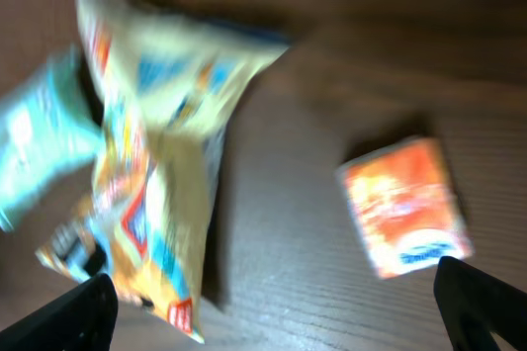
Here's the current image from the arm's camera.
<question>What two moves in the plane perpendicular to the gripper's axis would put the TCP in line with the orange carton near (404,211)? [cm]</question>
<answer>It's 7.7 centimetres right and 2.0 centimetres down in the gripper's frame.</answer>
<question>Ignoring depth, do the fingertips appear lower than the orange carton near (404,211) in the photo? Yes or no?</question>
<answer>Yes.</answer>
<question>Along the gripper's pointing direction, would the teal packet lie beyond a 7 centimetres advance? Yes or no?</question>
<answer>Yes</answer>
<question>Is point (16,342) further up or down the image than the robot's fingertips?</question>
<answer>Point (16,342) is further down in the image.</answer>
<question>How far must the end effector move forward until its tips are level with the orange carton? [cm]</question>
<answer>Approx. 8.3 centimetres.</answer>
